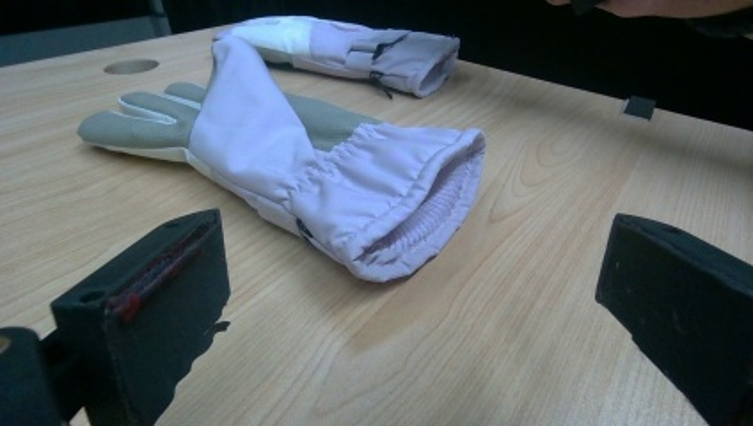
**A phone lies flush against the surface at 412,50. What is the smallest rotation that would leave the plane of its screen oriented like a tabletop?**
About 6°

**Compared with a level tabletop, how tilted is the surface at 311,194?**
About 11°

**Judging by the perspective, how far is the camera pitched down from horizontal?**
About 38°

